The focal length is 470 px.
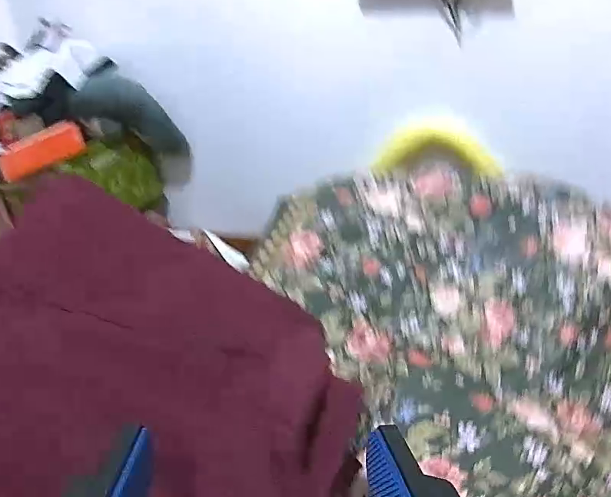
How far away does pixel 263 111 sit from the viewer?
4.795ft

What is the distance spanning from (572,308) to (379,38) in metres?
0.973

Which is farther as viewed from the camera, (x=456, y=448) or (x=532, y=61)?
(x=532, y=61)

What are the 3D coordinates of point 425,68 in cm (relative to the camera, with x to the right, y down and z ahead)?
(33.2, -49.6, 120.3)

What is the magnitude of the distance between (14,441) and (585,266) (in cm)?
57.5

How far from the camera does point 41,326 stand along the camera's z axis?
24.5cm

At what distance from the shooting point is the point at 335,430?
0.219 metres

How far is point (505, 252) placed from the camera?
0.557 m

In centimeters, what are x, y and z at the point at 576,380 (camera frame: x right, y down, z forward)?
(30.7, 13.4, 45.2)

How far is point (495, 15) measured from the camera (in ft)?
3.437

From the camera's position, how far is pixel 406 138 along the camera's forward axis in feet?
4.311

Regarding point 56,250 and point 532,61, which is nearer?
point 56,250

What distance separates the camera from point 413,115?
128.6 centimetres

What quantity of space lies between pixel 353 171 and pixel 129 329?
125.3 cm

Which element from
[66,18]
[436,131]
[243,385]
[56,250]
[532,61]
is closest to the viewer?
[243,385]

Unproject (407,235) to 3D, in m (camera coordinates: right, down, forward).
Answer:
(0.132, -0.018, 0.603)

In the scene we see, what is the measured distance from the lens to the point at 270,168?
155.9cm

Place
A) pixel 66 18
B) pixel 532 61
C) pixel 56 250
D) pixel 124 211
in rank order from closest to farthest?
pixel 56 250, pixel 124 211, pixel 532 61, pixel 66 18

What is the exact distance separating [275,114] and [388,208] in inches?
36.21

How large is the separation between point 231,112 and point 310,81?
0.988ft

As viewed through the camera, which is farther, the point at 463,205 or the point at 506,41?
the point at 506,41

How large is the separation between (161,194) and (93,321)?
1557mm

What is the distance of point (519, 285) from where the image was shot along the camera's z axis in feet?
1.733
